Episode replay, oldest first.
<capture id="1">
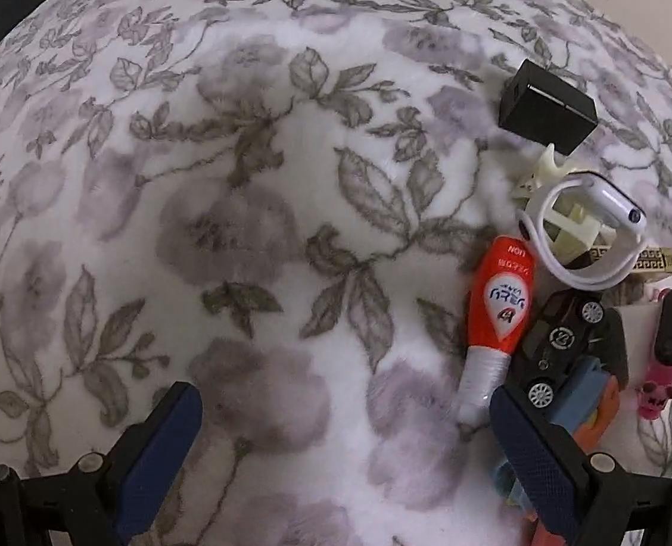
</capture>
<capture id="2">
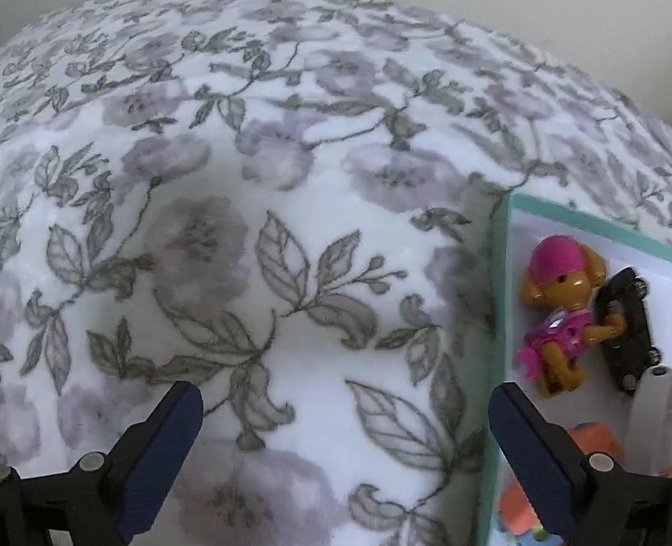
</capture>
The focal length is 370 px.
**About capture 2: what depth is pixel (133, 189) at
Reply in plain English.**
Approximately 20.3 cm.

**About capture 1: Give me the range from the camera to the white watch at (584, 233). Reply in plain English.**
That's 14.2 cm.

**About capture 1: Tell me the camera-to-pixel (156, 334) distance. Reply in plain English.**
I'd say 15.4 cm.

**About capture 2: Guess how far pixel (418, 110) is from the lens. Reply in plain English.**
Depth: 24.8 cm.

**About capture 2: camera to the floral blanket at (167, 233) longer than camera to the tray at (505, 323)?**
Yes.

